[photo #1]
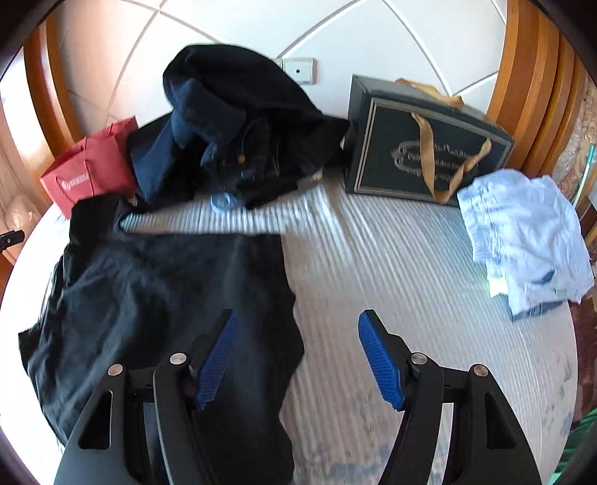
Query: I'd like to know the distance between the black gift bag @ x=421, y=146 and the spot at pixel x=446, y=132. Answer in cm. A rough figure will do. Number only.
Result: 4
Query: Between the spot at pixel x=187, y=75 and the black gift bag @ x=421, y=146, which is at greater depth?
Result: black gift bag @ x=421, y=146
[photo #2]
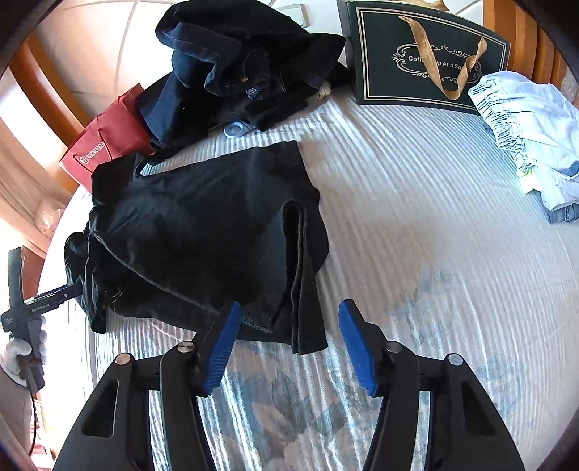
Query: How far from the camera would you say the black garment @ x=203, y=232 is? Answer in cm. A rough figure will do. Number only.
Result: 23
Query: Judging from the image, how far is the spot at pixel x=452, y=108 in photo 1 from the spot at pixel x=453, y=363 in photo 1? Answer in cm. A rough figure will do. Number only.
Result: 31
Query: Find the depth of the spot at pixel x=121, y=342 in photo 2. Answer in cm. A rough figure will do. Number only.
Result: 19
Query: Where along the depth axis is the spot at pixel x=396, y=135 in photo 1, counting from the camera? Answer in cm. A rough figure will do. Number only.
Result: 25
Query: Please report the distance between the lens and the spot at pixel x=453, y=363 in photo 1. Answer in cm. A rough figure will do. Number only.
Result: 19
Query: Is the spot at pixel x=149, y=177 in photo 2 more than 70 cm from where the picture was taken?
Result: nope
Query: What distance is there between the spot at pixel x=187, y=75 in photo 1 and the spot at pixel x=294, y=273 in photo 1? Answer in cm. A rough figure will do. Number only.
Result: 27
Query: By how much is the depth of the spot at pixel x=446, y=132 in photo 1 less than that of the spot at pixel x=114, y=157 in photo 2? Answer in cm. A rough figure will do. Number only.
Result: 11
